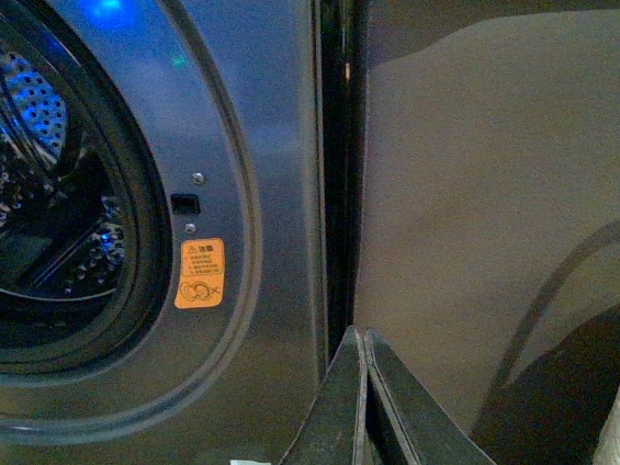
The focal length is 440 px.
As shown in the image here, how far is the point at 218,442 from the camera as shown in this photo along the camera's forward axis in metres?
0.404

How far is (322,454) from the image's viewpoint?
6.3 cm

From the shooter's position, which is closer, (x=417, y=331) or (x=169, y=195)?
(x=169, y=195)

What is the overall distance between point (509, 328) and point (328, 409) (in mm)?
312

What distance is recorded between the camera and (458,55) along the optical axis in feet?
0.801

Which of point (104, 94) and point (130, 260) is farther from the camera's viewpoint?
point (130, 260)

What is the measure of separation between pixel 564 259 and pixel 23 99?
0.845m

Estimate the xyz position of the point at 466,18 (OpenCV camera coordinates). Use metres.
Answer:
(0.084, -0.115, 0.234)

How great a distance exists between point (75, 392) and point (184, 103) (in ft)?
0.987

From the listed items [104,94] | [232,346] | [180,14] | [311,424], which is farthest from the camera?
[232,346]

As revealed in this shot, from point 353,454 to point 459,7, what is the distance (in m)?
0.239

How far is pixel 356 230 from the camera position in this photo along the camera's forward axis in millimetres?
319

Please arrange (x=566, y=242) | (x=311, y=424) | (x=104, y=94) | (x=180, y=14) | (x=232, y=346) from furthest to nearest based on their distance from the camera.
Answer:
(x=232, y=346), (x=566, y=242), (x=104, y=94), (x=180, y=14), (x=311, y=424)

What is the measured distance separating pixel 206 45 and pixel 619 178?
0.858 feet

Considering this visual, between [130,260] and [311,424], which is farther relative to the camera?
[130,260]

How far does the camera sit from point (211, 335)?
0.345m

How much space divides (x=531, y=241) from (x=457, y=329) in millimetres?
93

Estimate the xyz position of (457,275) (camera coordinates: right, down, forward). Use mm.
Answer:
(109, 32, 321)

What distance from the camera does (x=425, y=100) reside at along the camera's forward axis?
0.852 feet

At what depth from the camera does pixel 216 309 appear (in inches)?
13.09

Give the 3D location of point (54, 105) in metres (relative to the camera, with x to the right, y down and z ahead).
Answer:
(-0.434, -0.215, 0.743)

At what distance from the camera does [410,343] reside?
0.362 m

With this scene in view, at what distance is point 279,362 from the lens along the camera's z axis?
0.349 metres
